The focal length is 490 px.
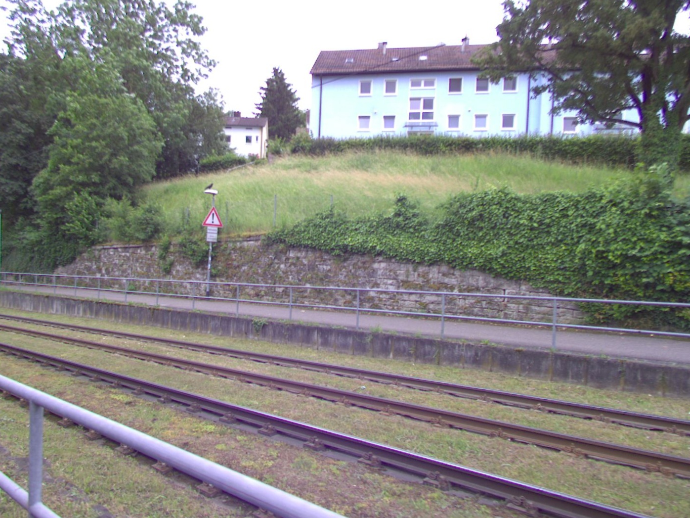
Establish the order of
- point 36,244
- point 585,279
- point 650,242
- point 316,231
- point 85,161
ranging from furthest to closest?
1. point 36,244
2. point 85,161
3. point 316,231
4. point 585,279
5. point 650,242

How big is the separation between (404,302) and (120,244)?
1548 cm

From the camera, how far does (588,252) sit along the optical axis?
1087 cm

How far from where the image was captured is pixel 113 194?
2551cm

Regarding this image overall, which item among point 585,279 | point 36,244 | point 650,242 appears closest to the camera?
point 650,242

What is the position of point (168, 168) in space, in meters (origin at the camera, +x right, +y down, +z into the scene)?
(-15.41, -7.62, 41.54)

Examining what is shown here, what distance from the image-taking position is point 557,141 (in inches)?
1125

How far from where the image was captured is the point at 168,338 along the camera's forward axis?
1398 cm

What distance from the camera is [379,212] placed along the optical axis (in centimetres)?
1444

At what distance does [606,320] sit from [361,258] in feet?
20.7

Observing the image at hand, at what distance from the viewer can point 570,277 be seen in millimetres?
11191

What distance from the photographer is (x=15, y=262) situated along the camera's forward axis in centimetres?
2940

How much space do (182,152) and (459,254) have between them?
3292 centimetres

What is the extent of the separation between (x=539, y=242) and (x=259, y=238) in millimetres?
9183

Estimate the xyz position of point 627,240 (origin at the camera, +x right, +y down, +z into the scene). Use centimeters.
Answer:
(552, -36, 1040)

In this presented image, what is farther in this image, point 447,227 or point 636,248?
point 447,227

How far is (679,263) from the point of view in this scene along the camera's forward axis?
32.4 feet

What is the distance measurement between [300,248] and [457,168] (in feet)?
39.1

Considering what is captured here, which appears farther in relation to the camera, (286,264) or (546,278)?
(286,264)

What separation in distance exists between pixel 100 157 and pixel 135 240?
662cm

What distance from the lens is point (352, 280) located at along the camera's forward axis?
575 inches

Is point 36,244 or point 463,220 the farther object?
point 36,244

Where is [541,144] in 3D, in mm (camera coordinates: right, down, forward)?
(10879, -6200, 28837)
